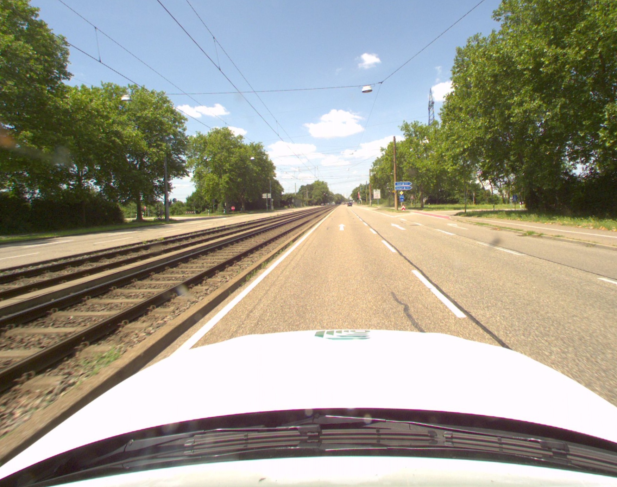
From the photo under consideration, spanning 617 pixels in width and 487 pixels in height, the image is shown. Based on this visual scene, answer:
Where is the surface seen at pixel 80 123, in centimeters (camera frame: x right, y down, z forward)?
(-1708, -906, 2648)

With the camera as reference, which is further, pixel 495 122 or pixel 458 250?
pixel 495 122

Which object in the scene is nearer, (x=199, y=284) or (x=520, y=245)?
(x=199, y=284)

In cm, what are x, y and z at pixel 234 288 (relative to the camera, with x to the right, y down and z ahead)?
(-125, 76, 626)

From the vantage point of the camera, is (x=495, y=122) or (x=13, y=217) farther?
(x=13, y=217)

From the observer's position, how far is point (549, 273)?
6.84m

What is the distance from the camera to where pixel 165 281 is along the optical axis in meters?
7.77

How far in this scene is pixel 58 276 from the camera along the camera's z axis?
7.82 metres

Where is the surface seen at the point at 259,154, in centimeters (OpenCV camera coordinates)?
(-1107, -2050, 7876)

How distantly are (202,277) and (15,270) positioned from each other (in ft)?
18.5

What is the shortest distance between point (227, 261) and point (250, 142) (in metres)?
72.5

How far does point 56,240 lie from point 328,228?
16.2m

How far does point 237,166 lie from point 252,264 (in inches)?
2362

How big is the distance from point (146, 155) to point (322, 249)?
41.3m

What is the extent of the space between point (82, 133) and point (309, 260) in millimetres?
33234

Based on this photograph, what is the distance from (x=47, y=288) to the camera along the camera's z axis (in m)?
7.46

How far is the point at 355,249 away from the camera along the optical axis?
35.6 feet

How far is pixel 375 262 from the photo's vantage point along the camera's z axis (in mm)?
8495

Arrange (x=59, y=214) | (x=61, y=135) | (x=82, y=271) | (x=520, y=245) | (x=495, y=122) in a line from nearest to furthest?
1. (x=82, y=271)
2. (x=520, y=245)
3. (x=495, y=122)
4. (x=61, y=135)
5. (x=59, y=214)

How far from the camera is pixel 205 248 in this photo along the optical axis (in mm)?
13023

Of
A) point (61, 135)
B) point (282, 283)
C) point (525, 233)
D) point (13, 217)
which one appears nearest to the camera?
point (282, 283)

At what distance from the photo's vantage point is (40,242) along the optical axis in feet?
68.2

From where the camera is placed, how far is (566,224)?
16465 mm
